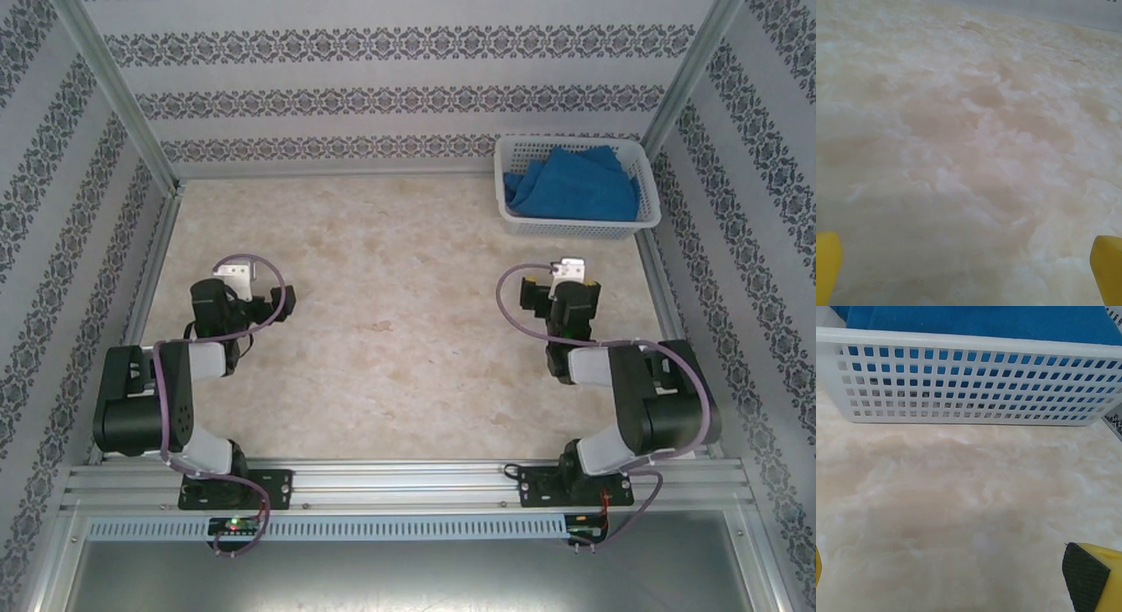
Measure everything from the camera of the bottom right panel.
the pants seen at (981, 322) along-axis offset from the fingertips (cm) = 18.5
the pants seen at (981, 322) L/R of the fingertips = right
